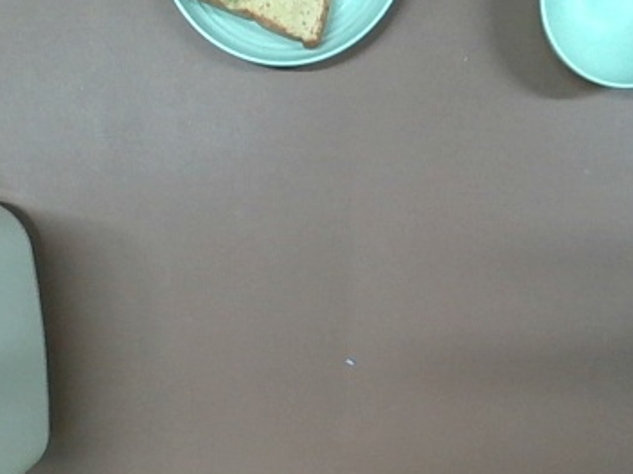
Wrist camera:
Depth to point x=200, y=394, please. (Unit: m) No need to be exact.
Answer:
Around 0.62 m.
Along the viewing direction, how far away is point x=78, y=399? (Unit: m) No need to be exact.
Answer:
Point x=78, y=399 sits about 0.63 m away.
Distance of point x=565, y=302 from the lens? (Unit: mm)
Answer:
That's 594 mm.
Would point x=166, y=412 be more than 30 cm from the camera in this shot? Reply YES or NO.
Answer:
YES
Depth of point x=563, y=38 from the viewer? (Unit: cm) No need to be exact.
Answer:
Approximately 55 cm.
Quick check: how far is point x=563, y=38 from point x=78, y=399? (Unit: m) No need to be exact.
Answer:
Best guess: 0.52 m.
